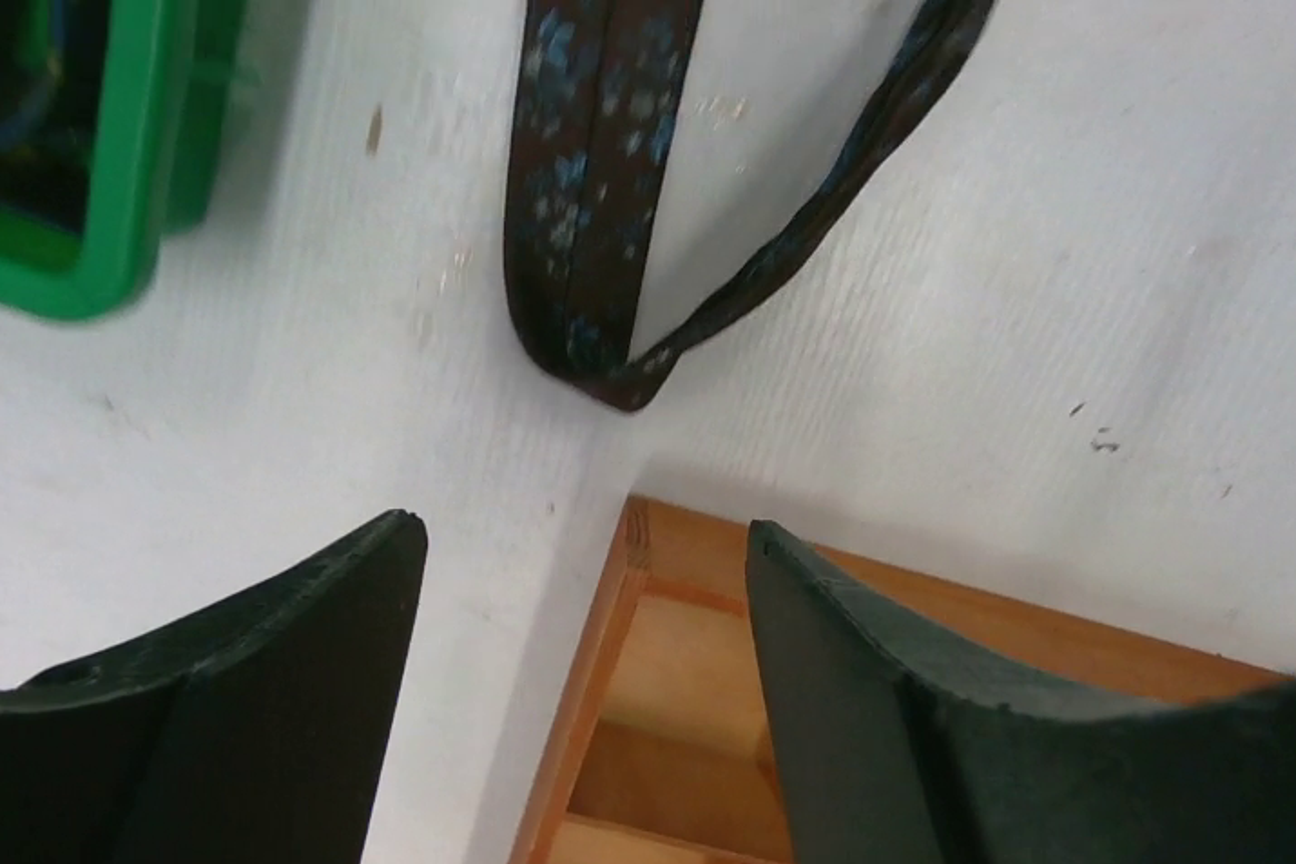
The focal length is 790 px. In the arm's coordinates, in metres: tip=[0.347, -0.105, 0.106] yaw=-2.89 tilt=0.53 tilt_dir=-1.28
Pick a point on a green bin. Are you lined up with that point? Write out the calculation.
Green bin: pixel (60, 276)
Spot straight below the gripper: (601, 394)
Offset right in the picture ~ -0.119 m
Offset up in the picture ~ 0.042 m
Picture right, in the arm's axes = (cos(yaw), sin(yaw)) = (cos(-2.89), sin(-2.89)) = (-0.969, -0.249)
Picture up, in the arm's axes = (-sin(yaw), cos(yaw)) = (0.249, -0.969)
Move = offset right * picture right + offset up * picture up = -0.119 * (-0.969, -0.249) + 0.042 * (0.249, -0.969) = (0.126, -0.011) m
Target = tip + move = (0.347, -0.105) + (0.126, -0.011) = (0.473, -0.116) m
Length of the move = sqrt(0.126**2 + (-0.011)**2) = 0.126 m
Lined up (within 0.02 m)? 0.126 >= 0.02, so no
